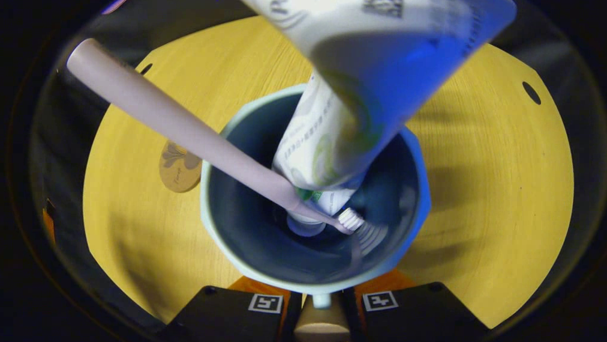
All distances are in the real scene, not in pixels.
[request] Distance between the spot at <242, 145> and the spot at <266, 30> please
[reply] ~289 mm.
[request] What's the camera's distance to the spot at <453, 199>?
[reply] ~129 mm.
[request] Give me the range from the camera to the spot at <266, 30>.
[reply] ~227 mm.
